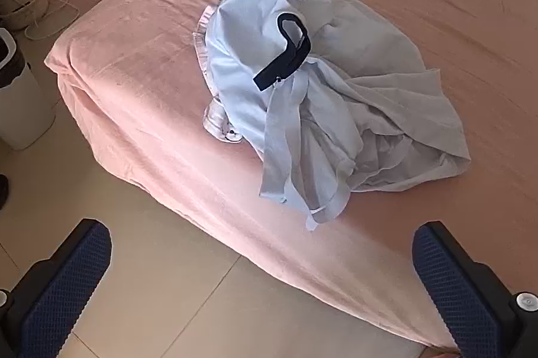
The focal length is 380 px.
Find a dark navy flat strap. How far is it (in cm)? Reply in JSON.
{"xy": [287, 55], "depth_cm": 38.8}
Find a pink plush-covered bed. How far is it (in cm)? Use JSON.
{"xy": [533, 20], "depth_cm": 65.0}
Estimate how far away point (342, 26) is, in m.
0.441
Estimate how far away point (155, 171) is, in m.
0.567
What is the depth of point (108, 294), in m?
0.811
